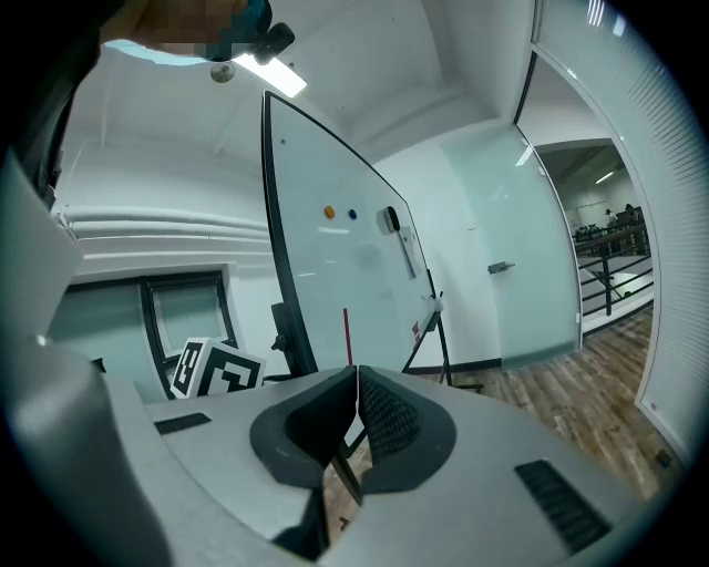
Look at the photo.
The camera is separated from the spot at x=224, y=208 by 1.64 m.
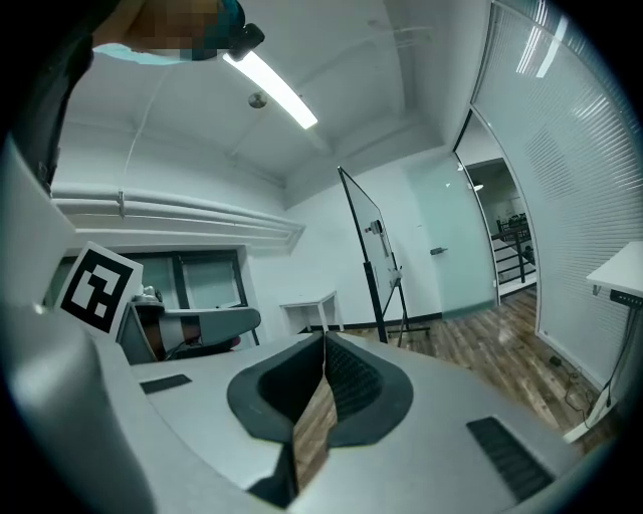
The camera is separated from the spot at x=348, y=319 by 2.59 m.
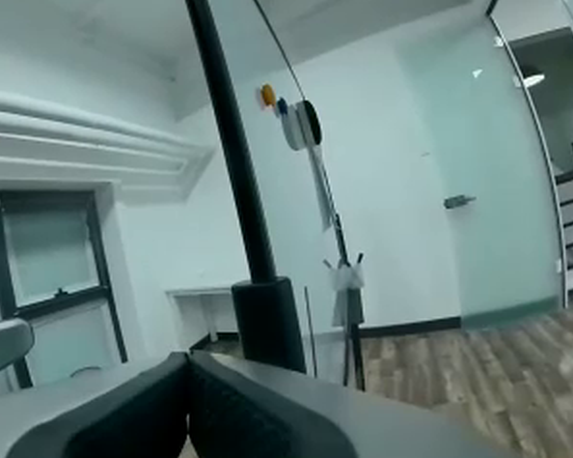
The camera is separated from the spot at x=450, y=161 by 2.30 m.
